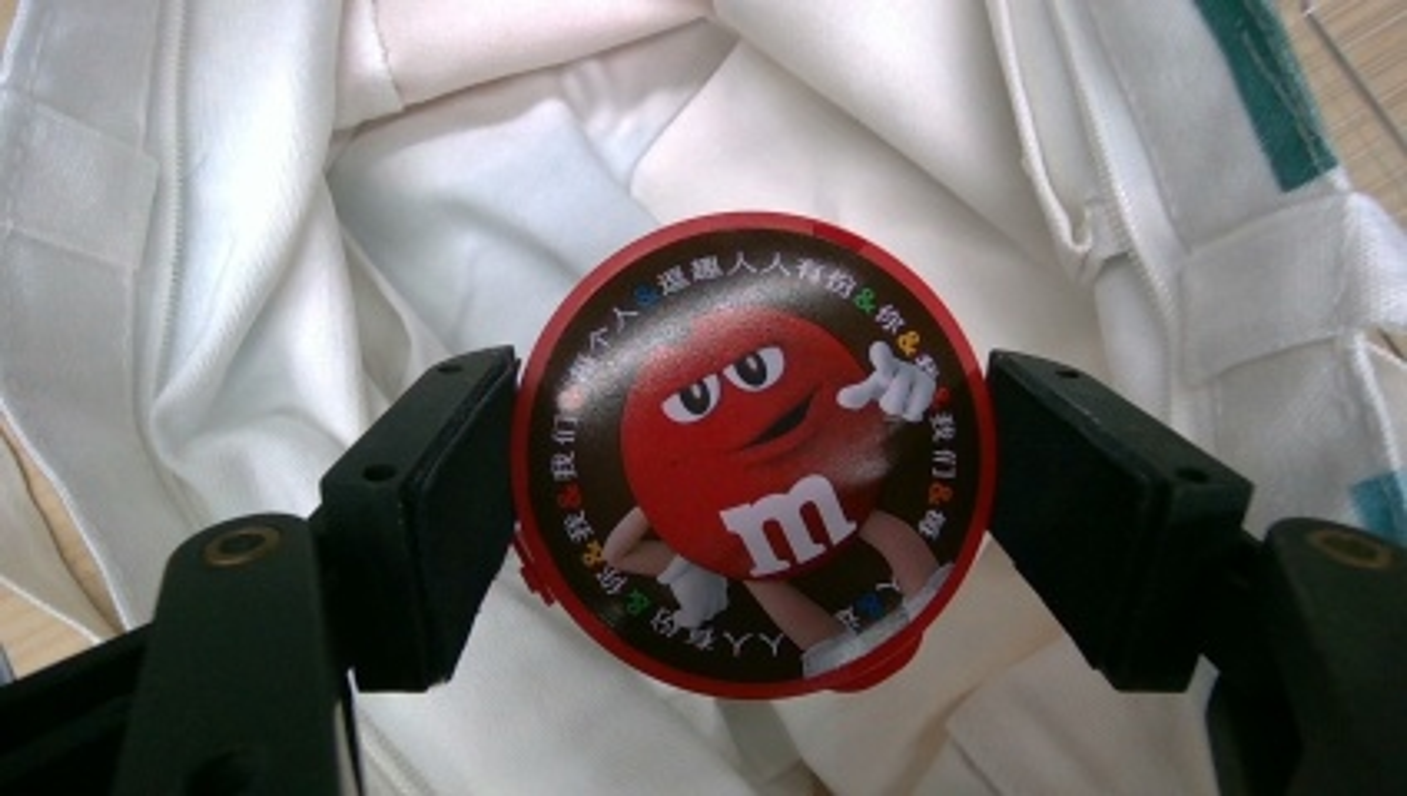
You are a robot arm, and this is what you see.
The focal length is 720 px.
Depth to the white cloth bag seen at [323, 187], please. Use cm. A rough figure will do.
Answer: Roughly 17cm
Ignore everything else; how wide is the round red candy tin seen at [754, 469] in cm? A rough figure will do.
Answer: Roughly 6cm
